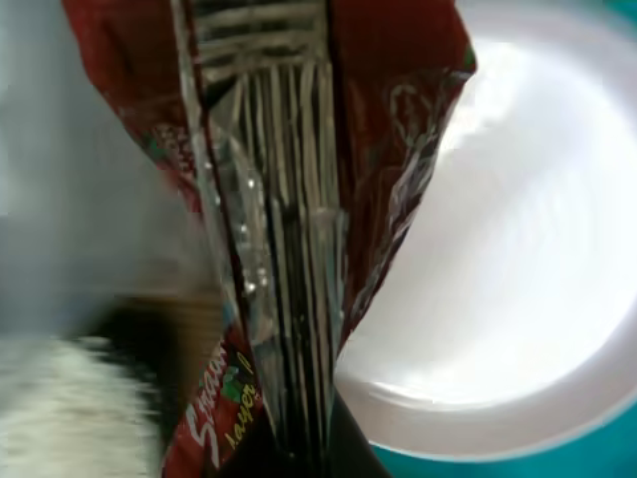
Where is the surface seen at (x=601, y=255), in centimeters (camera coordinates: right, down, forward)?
(11.7, 0.7, 18.0)

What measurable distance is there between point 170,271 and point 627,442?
0.753 feet

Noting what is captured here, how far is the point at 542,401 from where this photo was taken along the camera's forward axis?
189 mm

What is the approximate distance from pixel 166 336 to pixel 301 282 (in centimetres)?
17.0

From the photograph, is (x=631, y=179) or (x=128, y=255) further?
(x=128, y=255)

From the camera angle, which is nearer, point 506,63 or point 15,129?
point 506,63

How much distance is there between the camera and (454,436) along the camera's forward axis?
193 mm

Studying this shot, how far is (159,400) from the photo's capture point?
221mm

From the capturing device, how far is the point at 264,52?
0.061m

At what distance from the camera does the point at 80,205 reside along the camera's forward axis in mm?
199

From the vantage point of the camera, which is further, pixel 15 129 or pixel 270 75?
pixel 15 129

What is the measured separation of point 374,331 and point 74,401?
0.166 meters

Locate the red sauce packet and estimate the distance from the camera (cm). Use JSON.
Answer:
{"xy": [278, 199], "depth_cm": 6.4}

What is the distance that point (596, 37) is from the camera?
15.1 centimetres

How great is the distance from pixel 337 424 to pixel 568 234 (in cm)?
15.4

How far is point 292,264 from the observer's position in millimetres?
65

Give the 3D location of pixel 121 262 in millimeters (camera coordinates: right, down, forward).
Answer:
(-95, 11, 205)

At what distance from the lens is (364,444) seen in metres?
0.063
